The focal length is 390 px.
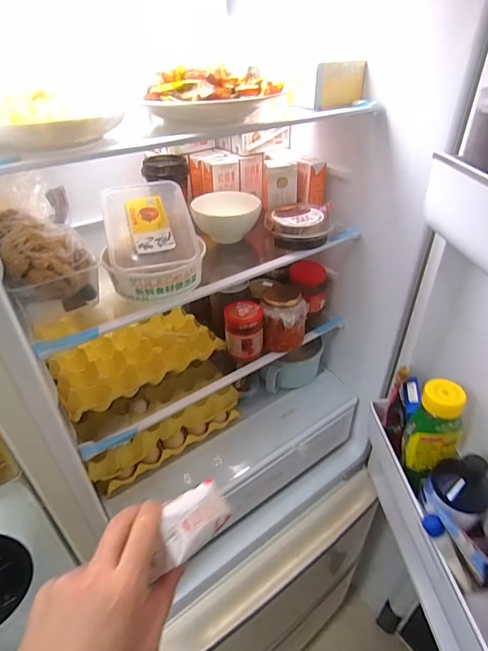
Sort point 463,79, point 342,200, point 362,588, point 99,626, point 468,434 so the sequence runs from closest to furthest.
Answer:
point 99,626 → point 463,79 → point 468,434 → point 342,200 → point 362,588

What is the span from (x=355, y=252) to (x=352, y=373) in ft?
0.93

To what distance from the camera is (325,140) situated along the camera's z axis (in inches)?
26.68

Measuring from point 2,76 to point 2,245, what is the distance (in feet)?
1.20

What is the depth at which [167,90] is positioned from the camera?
0.46 meters

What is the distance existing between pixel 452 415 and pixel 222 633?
0.66 meters

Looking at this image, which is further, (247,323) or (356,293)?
(356,293)

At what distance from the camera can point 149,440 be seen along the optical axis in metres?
0.70

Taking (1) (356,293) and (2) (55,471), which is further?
(1) (356,293)

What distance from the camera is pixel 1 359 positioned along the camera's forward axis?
309 millimetres

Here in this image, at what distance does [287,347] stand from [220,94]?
0.44 metres

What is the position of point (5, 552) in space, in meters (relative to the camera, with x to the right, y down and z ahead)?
(-0.326, 0.309, 0.536)

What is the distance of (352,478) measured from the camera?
955 mm

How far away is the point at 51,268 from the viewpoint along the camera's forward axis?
467mm

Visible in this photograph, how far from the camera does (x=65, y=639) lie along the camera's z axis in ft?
0.85

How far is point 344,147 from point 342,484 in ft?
2.43

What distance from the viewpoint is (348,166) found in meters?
0.68

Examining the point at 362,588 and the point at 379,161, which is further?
the point at 362,588

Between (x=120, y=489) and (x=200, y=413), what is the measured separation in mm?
189

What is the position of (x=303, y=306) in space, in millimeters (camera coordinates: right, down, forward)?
(109, -34, 719)

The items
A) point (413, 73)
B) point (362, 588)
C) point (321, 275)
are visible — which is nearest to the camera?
point (413, 73)

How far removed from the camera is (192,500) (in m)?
0.38

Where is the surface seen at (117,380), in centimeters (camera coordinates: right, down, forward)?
(-21.1, 9.1, 65.6)
